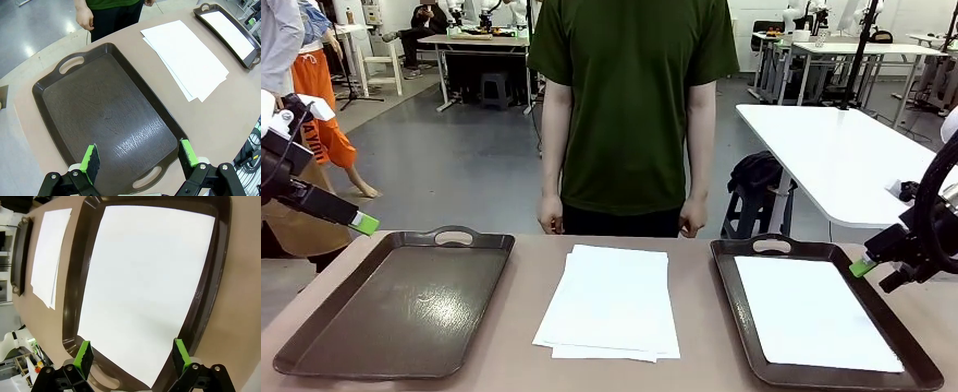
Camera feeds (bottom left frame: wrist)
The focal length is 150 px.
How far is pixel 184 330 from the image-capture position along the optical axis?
0.197m

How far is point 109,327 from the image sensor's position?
275mm

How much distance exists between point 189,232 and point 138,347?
0.198 metres

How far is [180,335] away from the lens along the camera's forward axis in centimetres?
20.0

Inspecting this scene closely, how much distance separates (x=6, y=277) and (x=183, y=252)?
4.981 meters

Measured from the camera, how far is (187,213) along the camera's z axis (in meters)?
0.176

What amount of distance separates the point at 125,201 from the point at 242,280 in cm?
23.2

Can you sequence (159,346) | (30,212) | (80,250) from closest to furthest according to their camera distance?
(159,346) < (80,250) < (30,212)

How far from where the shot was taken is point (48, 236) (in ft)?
1.350

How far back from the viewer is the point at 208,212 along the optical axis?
16.0 centimetres

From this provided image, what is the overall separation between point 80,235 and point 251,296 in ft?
1.075

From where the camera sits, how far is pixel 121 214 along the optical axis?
9.38 inches

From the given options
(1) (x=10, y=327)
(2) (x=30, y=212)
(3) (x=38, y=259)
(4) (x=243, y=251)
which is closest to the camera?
(4) (x=243, y=251)

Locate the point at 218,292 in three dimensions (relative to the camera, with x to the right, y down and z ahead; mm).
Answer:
(115, -8, 171)

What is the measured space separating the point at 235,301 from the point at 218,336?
0.054 m

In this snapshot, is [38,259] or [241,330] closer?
[241,330]

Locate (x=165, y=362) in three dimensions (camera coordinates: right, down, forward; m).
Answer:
(0.055, 0.103, 0.215)

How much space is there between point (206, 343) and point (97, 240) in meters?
0.266

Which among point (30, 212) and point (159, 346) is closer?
point (159, 346)

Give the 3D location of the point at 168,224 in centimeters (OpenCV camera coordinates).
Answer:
(5.5, -10.9, 19.5)

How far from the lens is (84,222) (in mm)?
277

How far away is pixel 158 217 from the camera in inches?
7.96
